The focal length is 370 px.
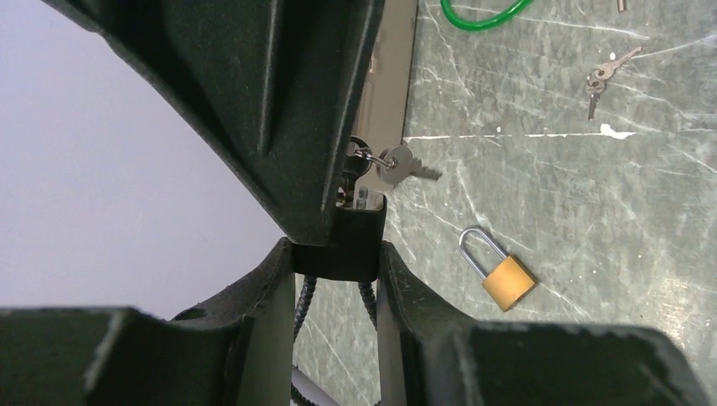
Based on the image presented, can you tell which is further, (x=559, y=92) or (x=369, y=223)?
(x=559, y=92)

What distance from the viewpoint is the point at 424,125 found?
585mm

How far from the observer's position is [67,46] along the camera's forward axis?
21.09 inches

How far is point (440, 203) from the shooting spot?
550 mm

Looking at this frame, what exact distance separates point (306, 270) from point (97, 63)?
0.63 meters

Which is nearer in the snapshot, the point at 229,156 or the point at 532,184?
the point at 229,156

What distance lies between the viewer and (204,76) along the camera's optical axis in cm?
9.1

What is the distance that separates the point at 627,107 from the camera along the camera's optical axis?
0.38 meters

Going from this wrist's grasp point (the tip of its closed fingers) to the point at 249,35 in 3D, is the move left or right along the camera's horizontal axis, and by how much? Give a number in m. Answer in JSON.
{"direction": "left", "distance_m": 0.020}

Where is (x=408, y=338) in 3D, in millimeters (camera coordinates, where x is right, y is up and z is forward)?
(9, -24, 66)

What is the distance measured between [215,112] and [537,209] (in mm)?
432

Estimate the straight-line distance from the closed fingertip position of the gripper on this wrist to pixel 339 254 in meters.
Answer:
0.02

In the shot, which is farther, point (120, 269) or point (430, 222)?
point (120, 269)

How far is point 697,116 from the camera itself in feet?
1.11

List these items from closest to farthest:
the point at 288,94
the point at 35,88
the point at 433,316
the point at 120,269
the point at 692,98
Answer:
the point at 433,316, the point at 288,94, the point at 692,98, the point at 35,88, the point at 120,269

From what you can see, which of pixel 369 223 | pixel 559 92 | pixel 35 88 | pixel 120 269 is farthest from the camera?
pixel 120 269

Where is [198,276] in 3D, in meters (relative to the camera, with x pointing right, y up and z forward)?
(-0.311, -0.138, 0.709)

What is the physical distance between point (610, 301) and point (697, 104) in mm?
206

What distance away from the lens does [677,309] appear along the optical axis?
0.34m

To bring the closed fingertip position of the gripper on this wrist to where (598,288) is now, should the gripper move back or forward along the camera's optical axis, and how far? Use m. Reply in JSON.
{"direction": "forward", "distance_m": 0.239}

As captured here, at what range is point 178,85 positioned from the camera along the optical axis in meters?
0.09

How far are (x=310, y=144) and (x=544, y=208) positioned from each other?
0.41 m

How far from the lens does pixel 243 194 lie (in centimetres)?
74.7

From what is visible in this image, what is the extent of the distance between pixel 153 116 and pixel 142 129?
0.098 feet

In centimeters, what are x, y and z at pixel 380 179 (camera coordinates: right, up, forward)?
(3.6, 4.1, 58.8)

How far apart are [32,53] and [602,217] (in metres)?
0.77

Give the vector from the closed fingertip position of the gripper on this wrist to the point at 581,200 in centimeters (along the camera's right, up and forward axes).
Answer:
(25.7, 2.2, 25.7)
